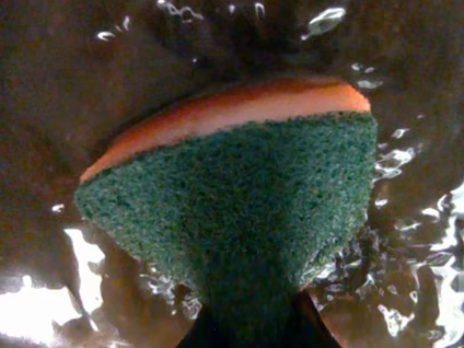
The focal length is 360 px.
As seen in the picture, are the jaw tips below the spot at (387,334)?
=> No.
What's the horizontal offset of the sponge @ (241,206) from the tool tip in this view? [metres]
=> 0.003 meters left to line up with the sponge @ (241,206).
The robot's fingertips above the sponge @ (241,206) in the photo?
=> No.
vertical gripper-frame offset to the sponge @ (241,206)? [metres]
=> 0.029 meters up in the tool frame.
